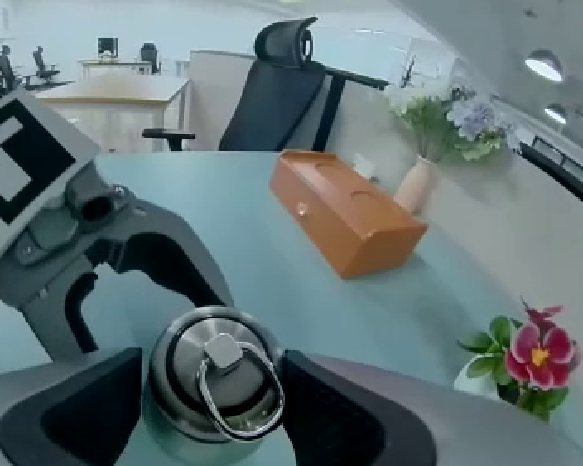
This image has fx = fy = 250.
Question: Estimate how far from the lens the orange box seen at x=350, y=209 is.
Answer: 15 inches

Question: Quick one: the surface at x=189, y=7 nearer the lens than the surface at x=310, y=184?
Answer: no

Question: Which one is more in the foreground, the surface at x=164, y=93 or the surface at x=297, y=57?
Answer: the surface at x=297, y=57

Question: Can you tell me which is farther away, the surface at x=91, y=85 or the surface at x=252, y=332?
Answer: the surface at x=91, y=85

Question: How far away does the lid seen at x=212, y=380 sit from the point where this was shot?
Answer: 4 inches

